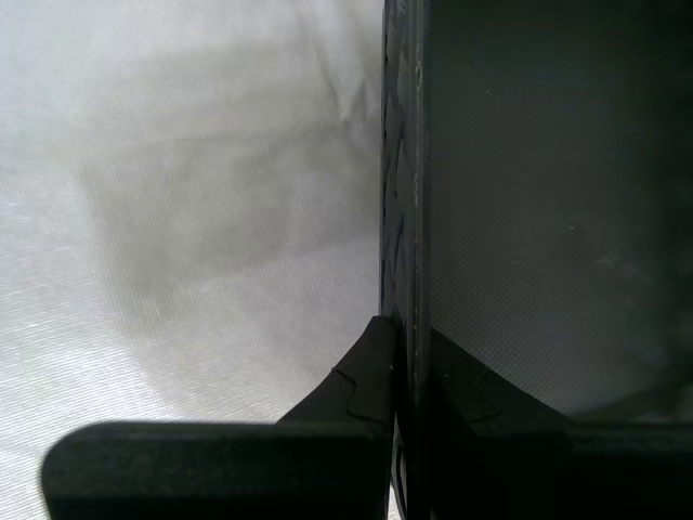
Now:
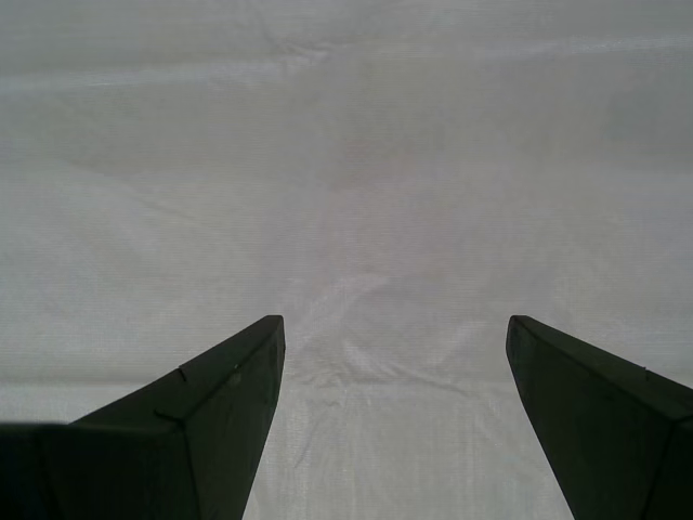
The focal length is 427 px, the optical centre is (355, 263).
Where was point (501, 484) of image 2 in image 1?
out of view
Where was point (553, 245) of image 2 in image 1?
out of view
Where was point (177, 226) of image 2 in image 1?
out of view
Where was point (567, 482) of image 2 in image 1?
on the gripper
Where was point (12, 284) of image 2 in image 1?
out of view
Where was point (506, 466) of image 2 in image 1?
out of view
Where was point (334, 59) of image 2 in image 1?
out of view
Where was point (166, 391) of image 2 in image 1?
on the gripper
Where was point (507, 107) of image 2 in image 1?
out of view
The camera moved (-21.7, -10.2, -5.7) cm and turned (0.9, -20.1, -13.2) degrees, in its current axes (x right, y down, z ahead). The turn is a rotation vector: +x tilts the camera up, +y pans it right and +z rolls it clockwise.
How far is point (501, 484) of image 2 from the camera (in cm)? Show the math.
Match in image 1: out of view, so can't triangulate
Depth ≈ 19.5 cm
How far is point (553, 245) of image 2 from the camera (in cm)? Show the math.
Match in image 1: out of view, so can't triangulate
Depth ≈ 19.6 cm
